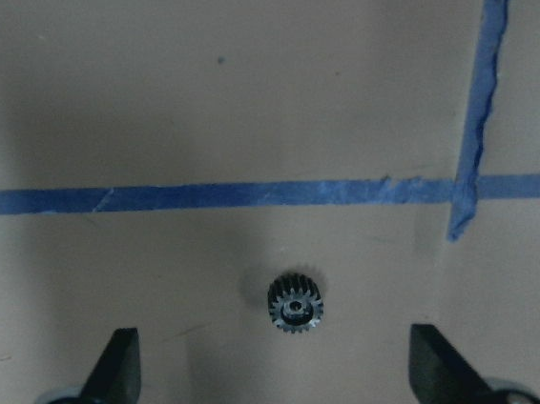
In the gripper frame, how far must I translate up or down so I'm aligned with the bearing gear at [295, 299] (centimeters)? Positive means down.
-0.6

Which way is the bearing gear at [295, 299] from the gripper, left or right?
right

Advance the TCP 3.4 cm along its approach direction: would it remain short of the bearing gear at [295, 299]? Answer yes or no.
No.

